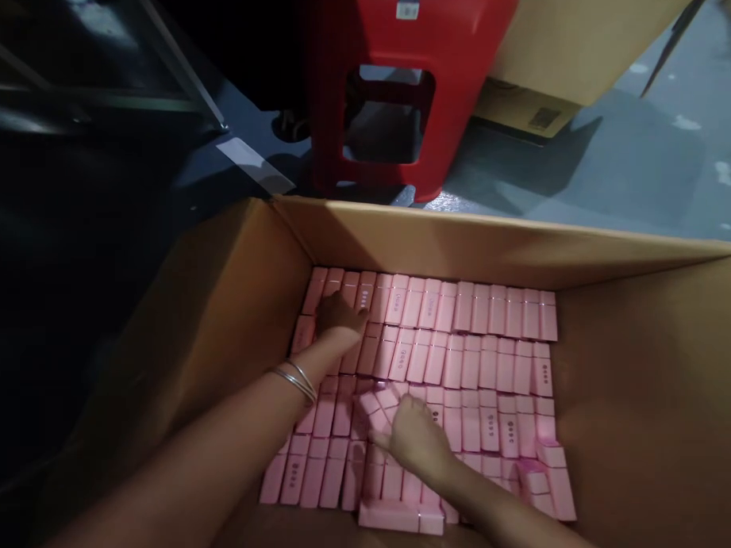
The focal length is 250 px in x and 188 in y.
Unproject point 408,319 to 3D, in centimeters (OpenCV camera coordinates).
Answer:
(7.7, 10.9, 43.9)

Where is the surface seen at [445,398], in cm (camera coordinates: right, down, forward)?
(13.9, 28.6, 41.8)

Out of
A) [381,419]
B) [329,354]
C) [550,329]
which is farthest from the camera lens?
[550,329]

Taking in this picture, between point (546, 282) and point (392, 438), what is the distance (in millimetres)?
387

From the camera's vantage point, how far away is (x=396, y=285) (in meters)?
0.46

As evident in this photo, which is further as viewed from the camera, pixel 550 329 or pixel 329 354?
pixel 550 329

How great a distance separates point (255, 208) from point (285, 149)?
0.74 m

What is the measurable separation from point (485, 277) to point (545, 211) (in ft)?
1.75

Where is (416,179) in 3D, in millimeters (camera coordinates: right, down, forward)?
(132, -328, 654)

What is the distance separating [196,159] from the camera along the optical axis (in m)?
0.77

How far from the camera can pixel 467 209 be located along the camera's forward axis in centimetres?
73.6

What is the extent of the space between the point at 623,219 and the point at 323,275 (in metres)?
0.95

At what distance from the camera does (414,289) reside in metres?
0.46

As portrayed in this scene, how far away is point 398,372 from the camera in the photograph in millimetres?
432

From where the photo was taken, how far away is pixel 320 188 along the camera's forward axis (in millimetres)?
726

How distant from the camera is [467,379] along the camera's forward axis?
430mm

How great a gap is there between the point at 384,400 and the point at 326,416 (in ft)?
0.35

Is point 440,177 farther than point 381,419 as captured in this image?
Yes

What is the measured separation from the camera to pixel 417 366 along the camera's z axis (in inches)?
17.22

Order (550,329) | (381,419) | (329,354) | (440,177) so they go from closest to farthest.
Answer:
(329,354) → (381,419) → (550,329) → (440,177)

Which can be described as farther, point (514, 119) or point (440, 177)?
point (514, 119)

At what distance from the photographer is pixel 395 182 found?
0.79 metres

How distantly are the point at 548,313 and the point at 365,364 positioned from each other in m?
0.36
